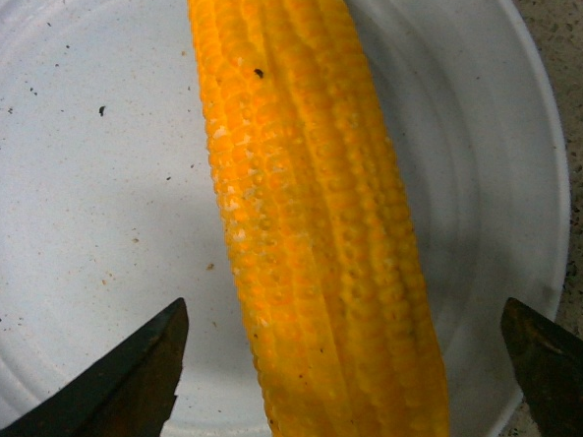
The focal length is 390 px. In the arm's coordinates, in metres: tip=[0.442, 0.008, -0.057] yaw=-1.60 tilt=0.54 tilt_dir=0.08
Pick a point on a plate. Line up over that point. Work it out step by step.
Plate: at (106, 230)
Going straight down, the gripper lands at: (335, 308)
Offset right in the picture ≈ -0.080 m
Offset up in the picture ≈ 0.018 m
Picture right, in the arm's axes = (cos(yaw), sin(yaw)) = (cos(-1.60), sin(-1.60)) = (-0.029, -1.000)
Picture up, in the arm's axes = (-sin(yaw), cos(yaw)) = (1.000, -0.029)
Move = offset right * picture right + offset up * picture up = -0.080 * (-0.029, -1.000) + 0.018 * (1.000, -0.029) = (0.020, 0.079) m
New position = tip + move = (0.442, 0.008) + (0.020, 0.079) = (0.462, 0.087) m
Distance to move = sqrt(0.020^2 + 0.079^2) = 0.081 m
Already lined up (within 0.02 m)? 0.081 >= 0.02, so no
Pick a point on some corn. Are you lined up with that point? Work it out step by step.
Corn: at (319, 232)
Going straight down, the gripper lands at: (335, 308)
Offset right in the picture ≈ -0.005 m
Offset up in the picture ≈ 0.020 m
Picture right, in the arm's axes = (cos(yaw), sin(yaw)) = (cos(-1.60), sin(-1.60)) = (-0.029, -1.000)
Picture up, in the arm's axes = (-sin(yaw), cos(yaw)) = (1.000, -0.029)
Move = offset right * picture right + offset up * picture up = -0.005 * (-0.029, -1.000) + 0.020 * (1.000, -0.029) = (0.020, 0.004) m
New position = tip + move = (0.442, 0.008) + (0.020, 0.004) = (0.462, 0.012) m
Distance to move = sqrt(0.020^2 + 0.004^2) = 0.02040 m
Lined up (within 0.02 m)? 0.02040 >= 0.02, so no
